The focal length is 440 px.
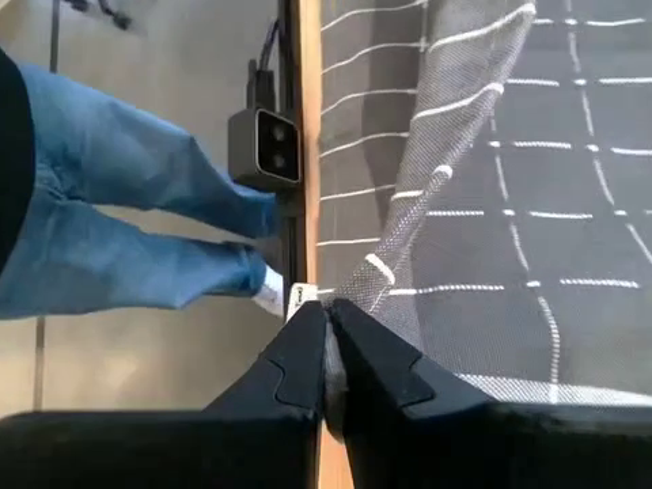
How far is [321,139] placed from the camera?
30.6cm

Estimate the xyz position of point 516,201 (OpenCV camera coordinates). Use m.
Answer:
(0.106, -0.024, 0.254)

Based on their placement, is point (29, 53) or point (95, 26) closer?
point (95, 26)

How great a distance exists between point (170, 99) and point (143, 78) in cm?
21.7

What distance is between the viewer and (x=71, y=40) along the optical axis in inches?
79.19

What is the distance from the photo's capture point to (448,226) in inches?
9.96

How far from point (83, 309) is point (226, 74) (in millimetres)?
1004

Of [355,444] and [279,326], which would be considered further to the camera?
[279,326]

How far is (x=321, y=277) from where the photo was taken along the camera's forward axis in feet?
0.960

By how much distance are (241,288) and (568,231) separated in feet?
2.945

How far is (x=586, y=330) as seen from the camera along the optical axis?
0.768 feet

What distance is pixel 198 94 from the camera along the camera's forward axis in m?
1.491

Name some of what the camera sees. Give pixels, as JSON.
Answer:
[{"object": "towel", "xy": [359, 288]}]

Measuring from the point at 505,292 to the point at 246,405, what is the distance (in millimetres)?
216

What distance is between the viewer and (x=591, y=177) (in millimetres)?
251

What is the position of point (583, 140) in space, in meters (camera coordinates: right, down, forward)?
(0.142, -0.058, 0.255)

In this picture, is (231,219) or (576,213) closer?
(576,213)

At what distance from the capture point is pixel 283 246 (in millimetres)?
316
